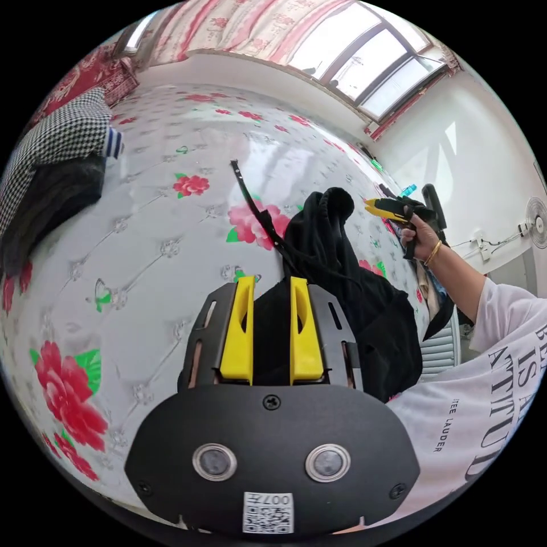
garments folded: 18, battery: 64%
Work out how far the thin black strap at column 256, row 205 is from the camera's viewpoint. 36.3 cm
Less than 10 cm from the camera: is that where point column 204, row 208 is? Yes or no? no
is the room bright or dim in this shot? it's bright, with daylight coming in through the window.
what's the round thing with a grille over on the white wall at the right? it looks like a small fan.
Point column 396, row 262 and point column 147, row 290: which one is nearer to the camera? point column 147, row 290
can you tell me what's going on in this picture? a fisheye view from a gripper with yellow fingers shows black fabric on a white flowery surface, with a person at the right holding another yellow and black gripper near a bright window.
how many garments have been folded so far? 18 garments have been folded.
